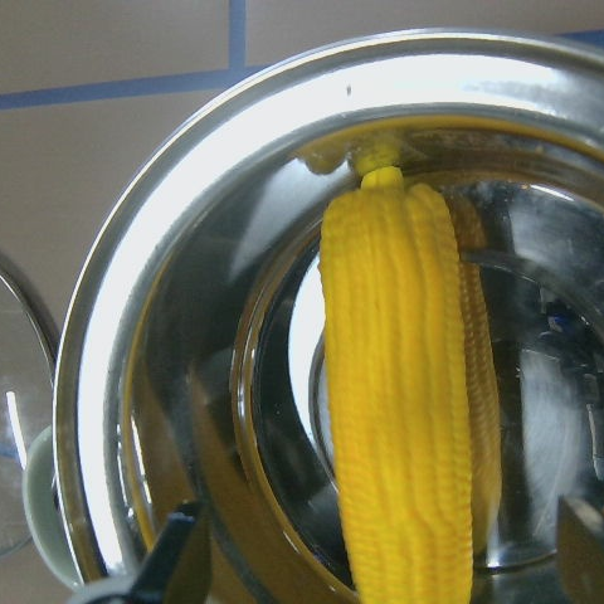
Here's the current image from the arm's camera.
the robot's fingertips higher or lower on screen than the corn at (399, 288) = lower
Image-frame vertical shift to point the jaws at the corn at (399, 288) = up
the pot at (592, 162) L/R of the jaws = right
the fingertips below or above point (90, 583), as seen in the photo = above
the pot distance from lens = 5.8 in
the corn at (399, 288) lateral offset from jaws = right by 0.3 in
